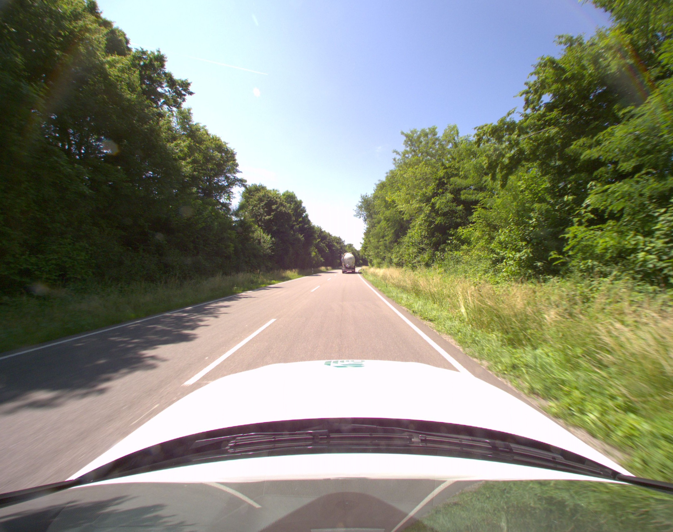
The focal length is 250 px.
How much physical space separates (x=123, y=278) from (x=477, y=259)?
57.7ft

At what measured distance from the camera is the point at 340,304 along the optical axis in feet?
32.6

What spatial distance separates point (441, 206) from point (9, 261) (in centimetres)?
1886

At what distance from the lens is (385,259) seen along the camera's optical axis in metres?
40.4

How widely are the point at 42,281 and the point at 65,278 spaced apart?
77 cm

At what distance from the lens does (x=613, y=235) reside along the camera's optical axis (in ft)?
21.3

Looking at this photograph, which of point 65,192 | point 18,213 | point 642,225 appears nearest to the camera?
point 642,225

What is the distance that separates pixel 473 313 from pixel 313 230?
48.8 m

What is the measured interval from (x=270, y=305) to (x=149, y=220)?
13743 millimetres

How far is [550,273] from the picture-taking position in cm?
786

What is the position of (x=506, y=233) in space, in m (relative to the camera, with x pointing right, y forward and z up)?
(5.84, 8.88, 1.08)

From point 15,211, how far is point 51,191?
5.15 feet

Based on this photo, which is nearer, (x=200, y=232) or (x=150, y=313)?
(x=150, y=313)

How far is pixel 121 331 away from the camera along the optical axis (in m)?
6.00

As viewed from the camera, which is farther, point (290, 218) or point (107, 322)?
point (290, 218)

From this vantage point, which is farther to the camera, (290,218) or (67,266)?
(290,218)

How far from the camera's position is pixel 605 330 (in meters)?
3.90

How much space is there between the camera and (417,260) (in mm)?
18949

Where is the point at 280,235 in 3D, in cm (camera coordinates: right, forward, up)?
(-1002, 4147, 477)

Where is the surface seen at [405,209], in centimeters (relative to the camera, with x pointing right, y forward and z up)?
(566, 2216, 479)

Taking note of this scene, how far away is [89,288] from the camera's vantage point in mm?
10781

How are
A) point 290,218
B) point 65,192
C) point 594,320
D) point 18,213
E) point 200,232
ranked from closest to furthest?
point 594,320, point 18,213, point 65,192, point 200,232, point 290,218

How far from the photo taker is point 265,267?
35.5m
